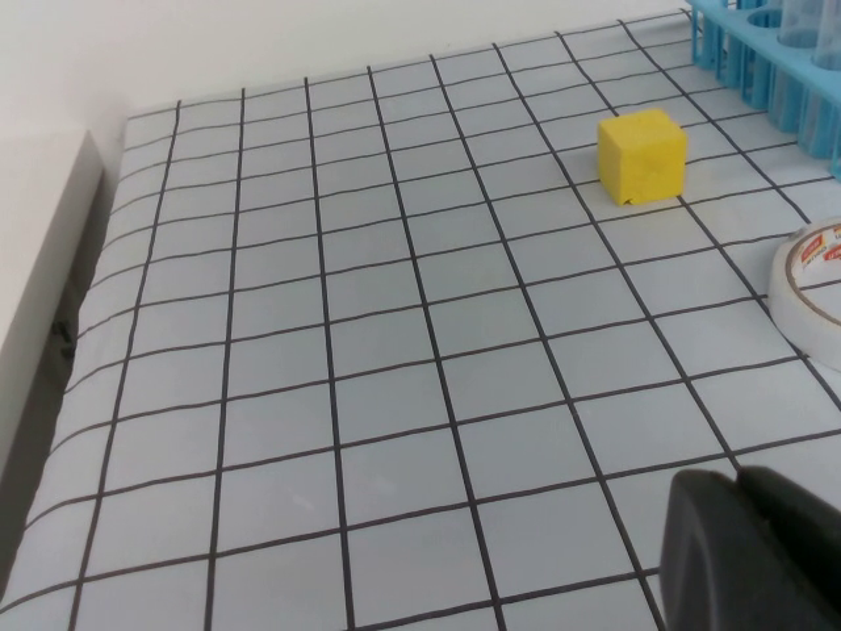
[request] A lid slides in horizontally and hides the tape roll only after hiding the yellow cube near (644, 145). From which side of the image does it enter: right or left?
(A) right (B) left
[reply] B
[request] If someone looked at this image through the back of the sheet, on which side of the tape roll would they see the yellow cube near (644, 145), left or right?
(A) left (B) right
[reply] B
